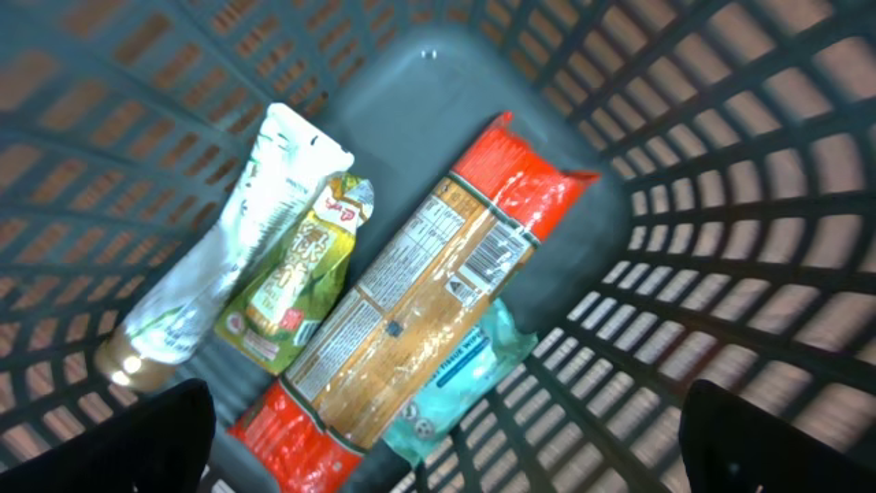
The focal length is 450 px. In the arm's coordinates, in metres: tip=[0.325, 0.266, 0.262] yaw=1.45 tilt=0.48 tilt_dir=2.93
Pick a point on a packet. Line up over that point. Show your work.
Packet: at (271, 317)
Where the gripper would land: (423, 304)
Offset right in the image ≈ -0.096 m
Offset up in the image ≈ -0.008 m
Image right, in the arm's axes = (cos(yaw), sin(yaw)) = (cos(1.45), sin(1.45)) = (0.121, 0.993)
Image up, in the arm's axes = (-sin(yaw), cos(yaw)) = (-0.993, 0.121)
Move = offset right · image right + offset up · image up = -0.096 · (0.121, 0.993) + (-0.008) · (-0.993, 0.121) = (-0.004, -0.096) m
Target = tip + move = (0.325, 0.266) + (-0.004, -0.096) = (0.321, 0.170) m
Distance to move = √((-0.004)² + (-0.096)²) = 0.096 m
Lined up to begin with (within 0.02 m)? 0.096 ≥ 0.02, so no
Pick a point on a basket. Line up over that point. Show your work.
Basket: at (698, 278)
Where the gripper would land: (423, 304)
Offset right in the image ≈ 0.145 m
Offset up in the image ≈ 0.022 m
Image right, in the arm's axes = (cos(yaw), sin(yaw)) = (cos(1.45), sin(1.45)) = (0.121, 0.993)
Image up, in the arm's axes = (-sin(yaw), cos(yaw)) = (-0.993, 0.121)
Move = offset right · image right + offset up · image up = 0.145 · (0.121, 0.993) + 0.022 · (-0.993, 0.121) = (-0.004, 0.147) m
Target = tip + move = (0.325, 0.266) + (-0.004, 0.147) = (0.321, 0.413) m
Distance to move = √((-0.004)² + 0.147²) = 0.147 m
Lined up to begin with (within 0.02 m)? 0.147 ≥ 0.02, so no
